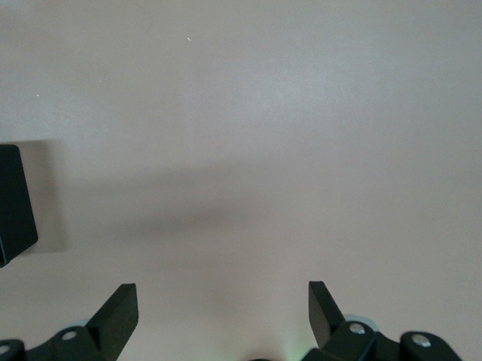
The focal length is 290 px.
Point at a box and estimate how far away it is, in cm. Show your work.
Location: (14, 203)
Edge pixels: (19, 149), (19, 254)
Span in pixels = 254 − 149 = 105 px
Actual span ≈ 22.3 cm
Depth = focal length × actual span ÷ span in pixels = 290 × 22.3 ÷ 105 = 61.6 cm
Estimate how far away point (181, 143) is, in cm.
61.4
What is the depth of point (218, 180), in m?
0.626
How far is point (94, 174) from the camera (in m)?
0.633
